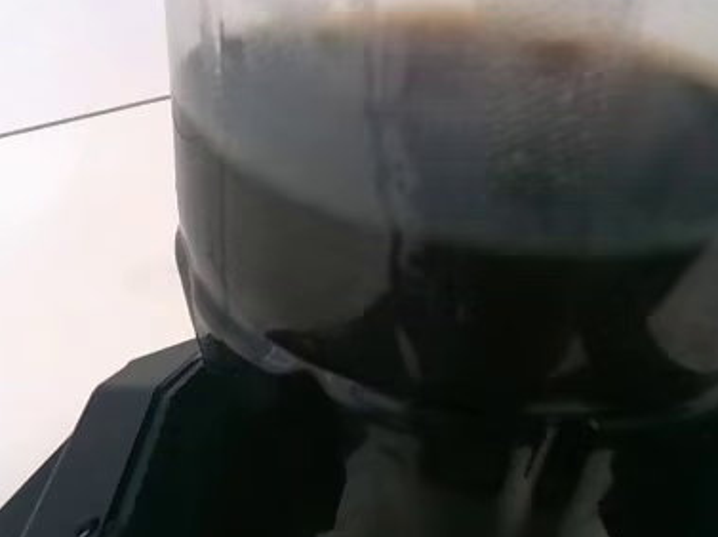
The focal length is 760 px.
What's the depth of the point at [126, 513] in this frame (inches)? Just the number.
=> 2.4
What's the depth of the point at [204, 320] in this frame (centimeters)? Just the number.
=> 7.9
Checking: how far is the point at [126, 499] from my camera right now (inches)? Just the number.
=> 2.5
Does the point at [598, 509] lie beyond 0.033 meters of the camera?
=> Yes.
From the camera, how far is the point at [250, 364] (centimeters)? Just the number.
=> 7.3
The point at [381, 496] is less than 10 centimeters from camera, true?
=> Yes.
